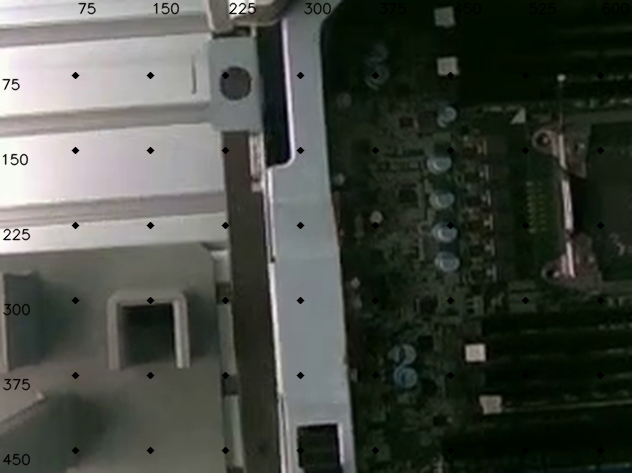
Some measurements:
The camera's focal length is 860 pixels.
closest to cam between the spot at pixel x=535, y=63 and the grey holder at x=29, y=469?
The grey holder at x=29, y=469.
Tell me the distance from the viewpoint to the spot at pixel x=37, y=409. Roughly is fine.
Around 32 centimetres.
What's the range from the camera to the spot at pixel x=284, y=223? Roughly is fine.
Around 21 centimetres.
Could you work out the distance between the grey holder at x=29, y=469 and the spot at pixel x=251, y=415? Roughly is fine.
Around 11 centimetres.
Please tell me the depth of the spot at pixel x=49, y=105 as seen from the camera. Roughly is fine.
Around 37 centimetres.
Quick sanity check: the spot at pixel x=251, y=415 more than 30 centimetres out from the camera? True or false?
True.
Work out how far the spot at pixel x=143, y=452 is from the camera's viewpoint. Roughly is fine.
Around 36 centimetres.
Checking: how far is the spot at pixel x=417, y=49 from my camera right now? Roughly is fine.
Around 36 centimetres.
